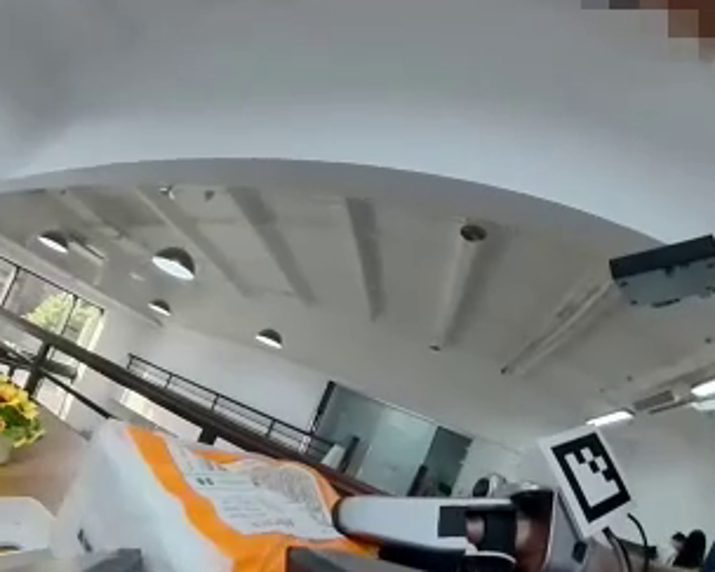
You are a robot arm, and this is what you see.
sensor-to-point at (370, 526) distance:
0.17 m
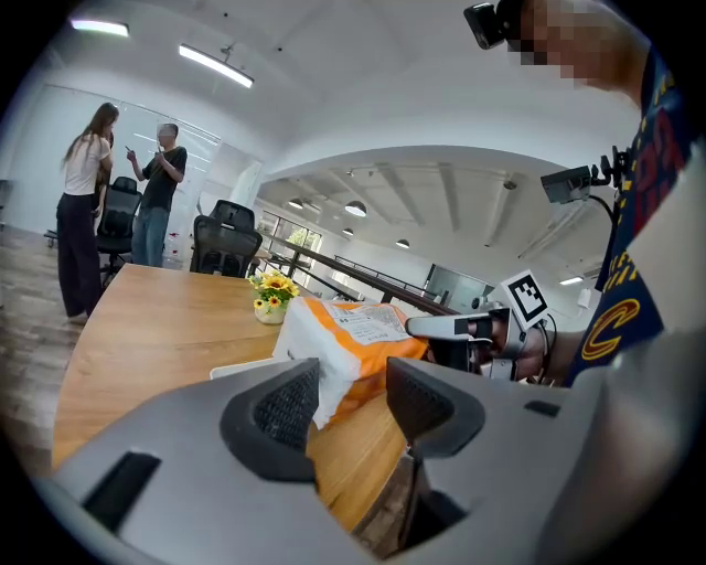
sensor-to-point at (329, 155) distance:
1.75 m
